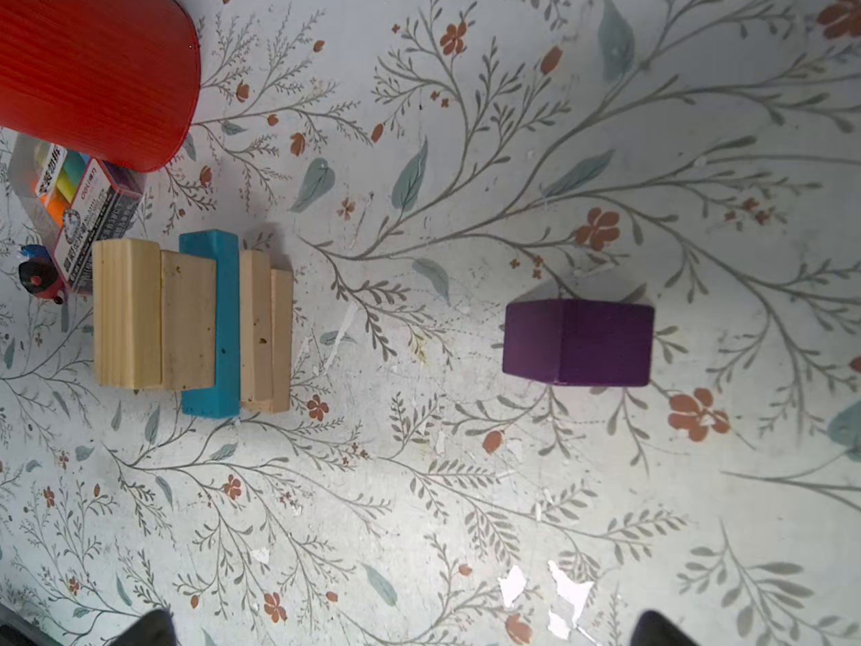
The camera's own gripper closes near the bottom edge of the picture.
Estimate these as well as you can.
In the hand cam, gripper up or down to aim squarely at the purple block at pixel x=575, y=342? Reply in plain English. Up, toward the purple block at pixel x=575, y=342.
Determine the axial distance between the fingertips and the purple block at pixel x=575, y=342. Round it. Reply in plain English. 9 cm more.
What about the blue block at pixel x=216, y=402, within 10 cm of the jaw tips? no
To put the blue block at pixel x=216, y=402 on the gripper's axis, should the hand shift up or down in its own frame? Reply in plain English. Move the gripper down.
